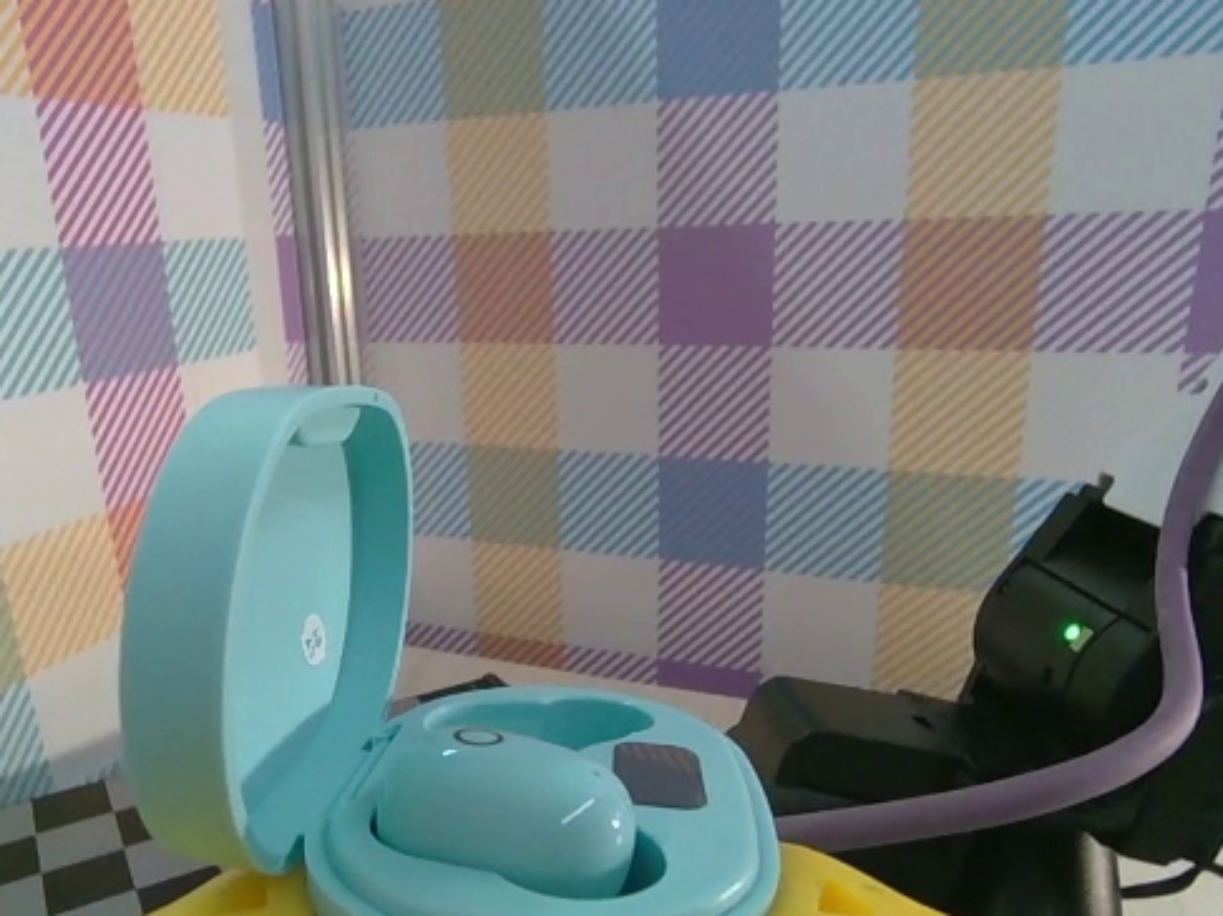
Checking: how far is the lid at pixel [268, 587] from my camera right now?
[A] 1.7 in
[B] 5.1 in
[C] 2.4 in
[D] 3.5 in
[D] 3.5 in
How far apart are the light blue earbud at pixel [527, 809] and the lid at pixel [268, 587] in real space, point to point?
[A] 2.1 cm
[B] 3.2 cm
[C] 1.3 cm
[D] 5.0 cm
[B] 3.2 cm
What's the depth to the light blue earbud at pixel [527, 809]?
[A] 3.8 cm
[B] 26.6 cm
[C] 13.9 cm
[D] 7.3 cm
[D] 7.3 cm
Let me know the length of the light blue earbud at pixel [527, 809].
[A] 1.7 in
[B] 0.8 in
[B] 0.8 in
